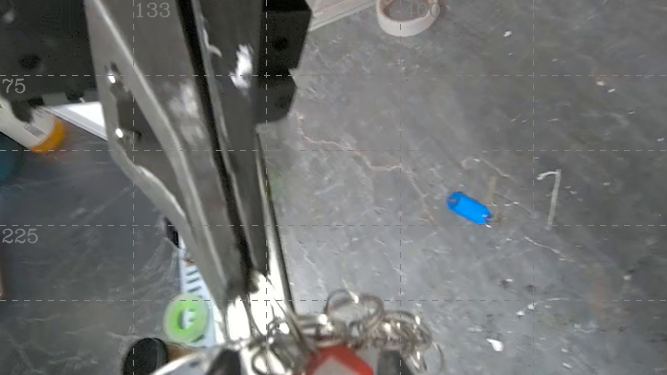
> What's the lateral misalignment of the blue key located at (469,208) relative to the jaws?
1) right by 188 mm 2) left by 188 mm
1
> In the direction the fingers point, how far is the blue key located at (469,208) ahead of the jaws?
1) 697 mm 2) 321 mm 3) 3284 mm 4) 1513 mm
2
